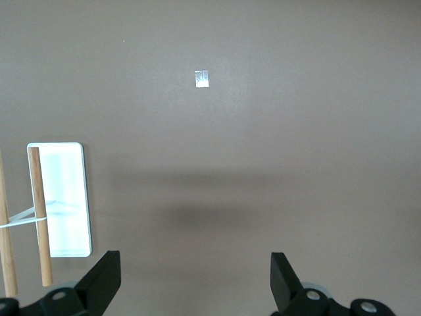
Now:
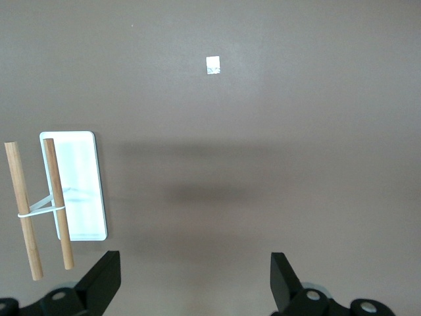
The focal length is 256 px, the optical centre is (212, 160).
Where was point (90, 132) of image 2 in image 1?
[78, 144]
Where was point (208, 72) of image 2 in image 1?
[197, 86]
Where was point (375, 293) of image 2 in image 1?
hidden
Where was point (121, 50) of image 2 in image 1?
[112, 63]
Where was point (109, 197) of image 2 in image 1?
[95, 211]
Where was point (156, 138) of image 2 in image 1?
[144, 150]
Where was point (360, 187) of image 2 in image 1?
[350, 201]
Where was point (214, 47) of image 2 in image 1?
[202, 62]
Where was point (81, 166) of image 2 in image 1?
[67, 178]
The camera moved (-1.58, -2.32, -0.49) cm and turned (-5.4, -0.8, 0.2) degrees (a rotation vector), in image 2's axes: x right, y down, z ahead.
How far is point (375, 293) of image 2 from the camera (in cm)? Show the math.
Match in image 1: hidden, so can't triangulate
Depth by eye ≈ 59.4 cm
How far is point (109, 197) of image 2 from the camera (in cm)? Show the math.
Match in image 1: (95, 211)
Lens distortion: small
Without the rotation = (95, 211) rotated by (5.4, 0.8, -0.2) degrees = (101, 186)
Disparity in y = 186 − 197 = -11 px
Pixels from centre = 186 − 160 = 26 px
Depth = (focal length × move down − pixels from centre × move ahead) ÷ disparity = (256 × (-2.32) − 26 × (-0.49)) ÷ (-11) = (-593.92 − (-12.74)) ÷ (-11) = -581.18 ÷ (-11) = 52.8 cm
